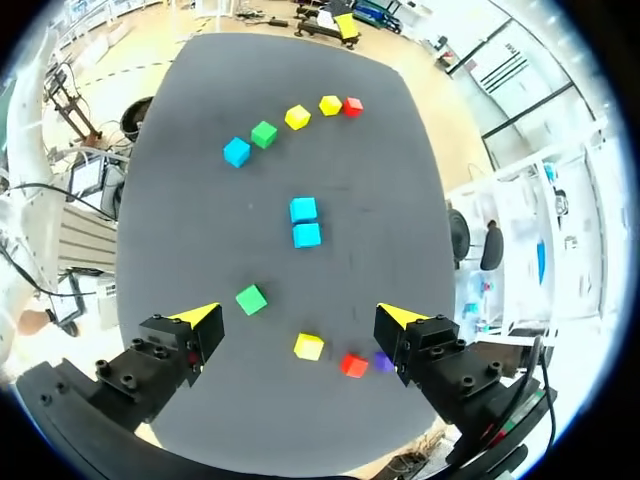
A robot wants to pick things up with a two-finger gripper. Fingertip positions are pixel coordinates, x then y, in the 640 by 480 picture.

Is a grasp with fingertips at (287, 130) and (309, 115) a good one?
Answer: Yes

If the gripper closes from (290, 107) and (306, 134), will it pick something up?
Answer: Yes

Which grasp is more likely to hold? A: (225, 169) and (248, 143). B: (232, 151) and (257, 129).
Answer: A

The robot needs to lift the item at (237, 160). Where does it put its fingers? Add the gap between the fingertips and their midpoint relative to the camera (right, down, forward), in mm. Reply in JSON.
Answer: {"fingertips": [[227, 170], [252, 146]], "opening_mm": 58, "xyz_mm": [-103, -117, 305]}

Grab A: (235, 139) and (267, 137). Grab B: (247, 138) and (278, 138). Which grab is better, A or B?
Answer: B

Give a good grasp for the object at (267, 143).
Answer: [[251, 130], [275, 146]]

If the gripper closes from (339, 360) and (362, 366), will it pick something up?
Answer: Yes

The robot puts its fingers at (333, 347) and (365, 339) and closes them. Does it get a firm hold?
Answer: No

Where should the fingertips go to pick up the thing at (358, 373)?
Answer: [[339, 379], [353, 345]]

